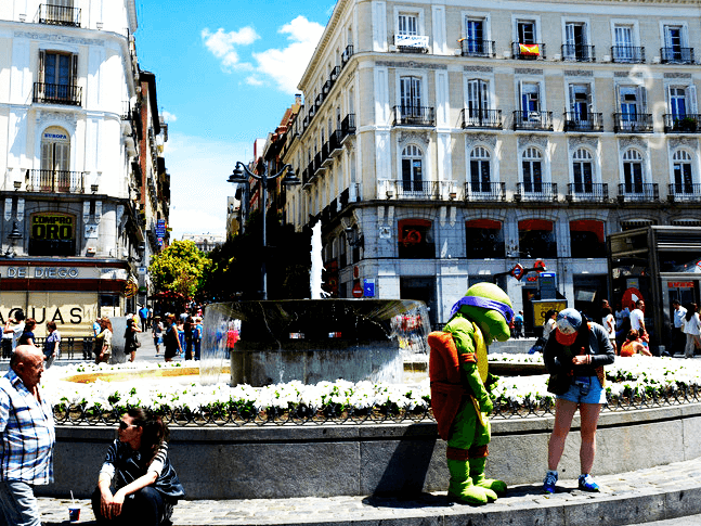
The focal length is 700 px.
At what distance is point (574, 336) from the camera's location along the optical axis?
5.88 metres

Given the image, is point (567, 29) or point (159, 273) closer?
point (567, 29)

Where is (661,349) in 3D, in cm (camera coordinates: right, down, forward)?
(719, 200, 1661)

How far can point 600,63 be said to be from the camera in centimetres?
3908

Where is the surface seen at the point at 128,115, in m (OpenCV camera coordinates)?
(-11.14, -7.39, 34.87)

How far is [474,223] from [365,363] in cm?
2920

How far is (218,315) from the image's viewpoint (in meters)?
10.00

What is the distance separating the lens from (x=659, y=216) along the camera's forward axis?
129 feet

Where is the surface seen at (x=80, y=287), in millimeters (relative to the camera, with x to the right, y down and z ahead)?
(-11856, 1092, 30570)

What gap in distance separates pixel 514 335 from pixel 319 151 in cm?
2254

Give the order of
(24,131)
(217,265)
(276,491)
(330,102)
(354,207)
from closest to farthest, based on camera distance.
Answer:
(276,491) → (24,131) → (354,207) → (330,102) → (217,265)

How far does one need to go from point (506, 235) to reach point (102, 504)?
34251 mm

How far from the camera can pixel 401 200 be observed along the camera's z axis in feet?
118

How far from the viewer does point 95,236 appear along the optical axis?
31.1 metres

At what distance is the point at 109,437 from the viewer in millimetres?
5758

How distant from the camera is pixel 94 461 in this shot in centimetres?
577

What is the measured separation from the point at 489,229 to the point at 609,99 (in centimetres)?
1033

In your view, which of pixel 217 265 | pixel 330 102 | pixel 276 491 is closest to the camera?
pixel 276 491

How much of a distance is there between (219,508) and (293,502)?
0.58 m

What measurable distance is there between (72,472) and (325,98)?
40.5 m

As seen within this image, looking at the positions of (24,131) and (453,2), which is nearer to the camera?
(24,131)

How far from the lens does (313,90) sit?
49.8 metres

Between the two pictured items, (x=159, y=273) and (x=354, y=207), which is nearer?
(x=354, y=207)
